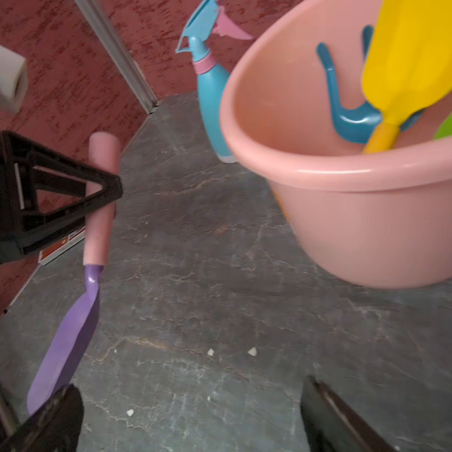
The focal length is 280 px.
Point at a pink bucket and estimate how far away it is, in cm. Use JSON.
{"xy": [397, 217], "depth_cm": 15.8}
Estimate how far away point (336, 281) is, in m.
0.285
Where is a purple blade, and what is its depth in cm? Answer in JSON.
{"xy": [79, 323], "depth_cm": 19.1}
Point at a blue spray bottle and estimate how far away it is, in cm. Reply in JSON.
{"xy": [208, 21], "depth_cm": 35.1}
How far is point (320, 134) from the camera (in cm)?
28.0
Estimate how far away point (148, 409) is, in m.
0.312
